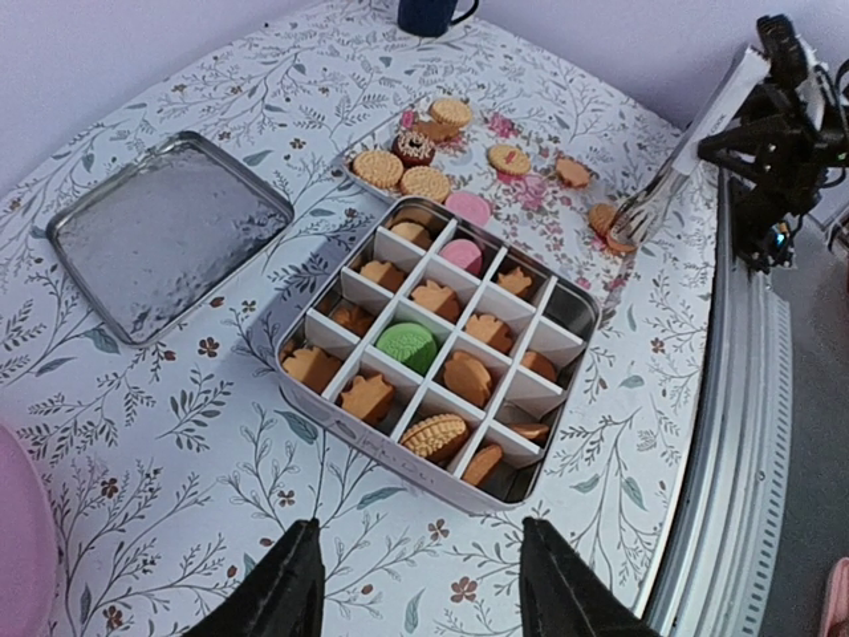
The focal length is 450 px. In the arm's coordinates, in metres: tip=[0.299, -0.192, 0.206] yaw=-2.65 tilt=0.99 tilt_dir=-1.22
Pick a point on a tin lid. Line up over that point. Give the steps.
Tin lid: pixel (173, 224)
Where the gripper would land: (358, 547)
Gap right in the picture ~ -0.182 m
Gap up in the picture ~ 0.240 m
Picture right, in the arm's axes = (cos(yaw), sin(yaw)) = (cos(-2.65), sin(-2.65)) = (-0.882, -0.472)
Picture up, in the arm's axes = (-sin(yaw), cos(yaw)) = (0.472, -0.882)
Move = gap right * picture right + gap up * picture up = -0.182 * (-0.882, -0.472) + 0.240 * (0.472, -0.882) = (0.274, -0.126) m
Goal = tip + move = (0.299, -0.192) + (0.274, -0.126) = (0.573, -0.318) m
Distance to move = sqrt(0.274**2 + (-0.126)**2) = 0.302 m
Lined up before moving (within 0.02 m)? 0.302 >= 0.02, so no
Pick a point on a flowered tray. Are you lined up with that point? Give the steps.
Flowered tray: pixel (535, 191)
Where the gripper would land: (358, 547)
Gap right in the picture ~ 0.163 m
Gap up in the picture ~ 0.340 m
Picture right, in the arm's axes = (cos(yaw), sin(yaw)) = (cos(-2.65), sin(-2.65)) = (-0.882, -0.472)
Picture up, in the arm's axes = (-sin(yaw), cos(yaw)) = (0.472, -0.882)
Move = gap right * picture right + gap up * picture up = 0.163 * (-0.882, -0.472) + 0.340 * (0.472, -0.882) = (0.017, -0.377) m
Goal = tip + move = (0.299, -0.192) + (0.017, -0.377) = (0.316, -0.569) m
Distance to move = sqrt(0.017**2 + (-0.377)**2) = 0.377 m
Lined up (within 0.02 m)? 0.377 >= 0.02, so no
